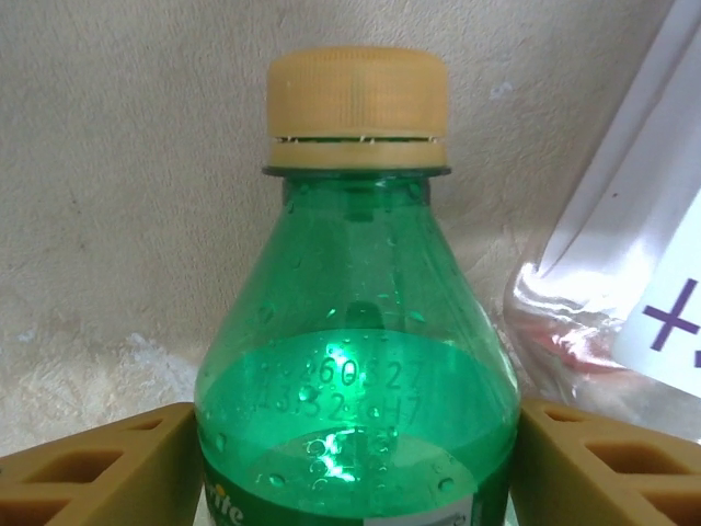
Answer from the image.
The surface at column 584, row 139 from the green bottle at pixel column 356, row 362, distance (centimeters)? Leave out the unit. 8.3
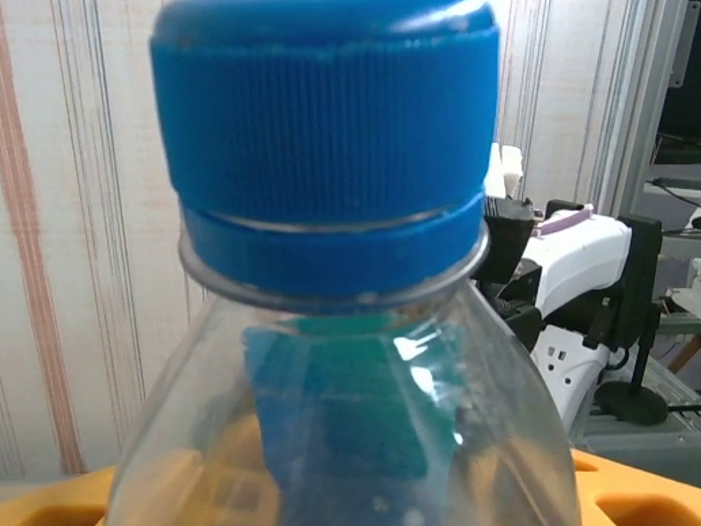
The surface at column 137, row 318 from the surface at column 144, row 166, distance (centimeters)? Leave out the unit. 20.8
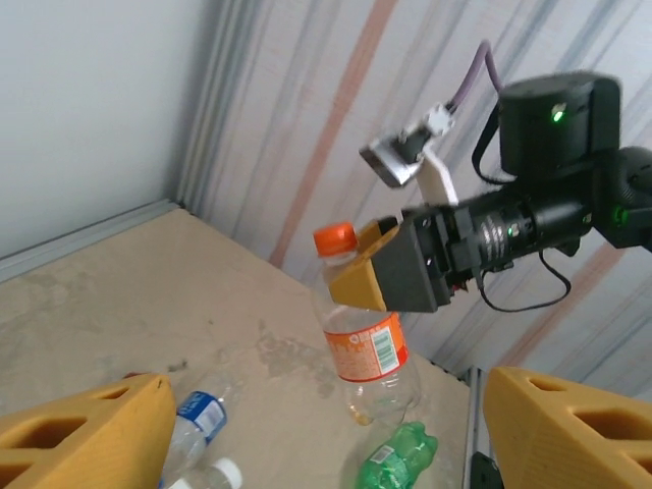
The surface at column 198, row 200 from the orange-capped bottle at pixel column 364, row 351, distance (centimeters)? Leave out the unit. 73.6
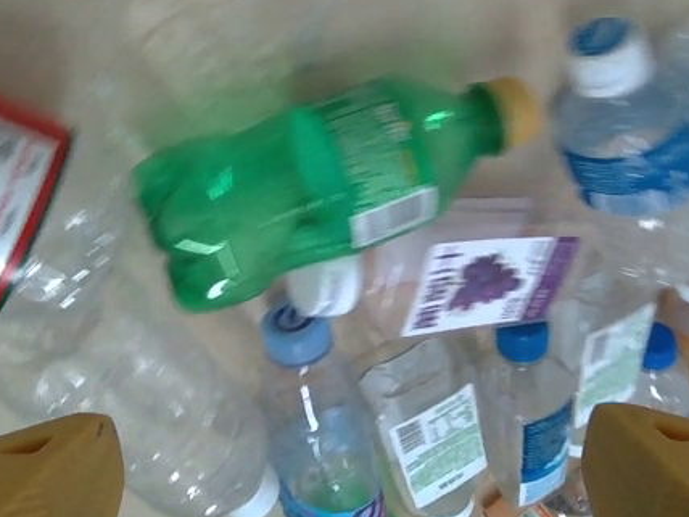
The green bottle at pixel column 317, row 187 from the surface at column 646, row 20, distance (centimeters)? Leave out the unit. 21.1
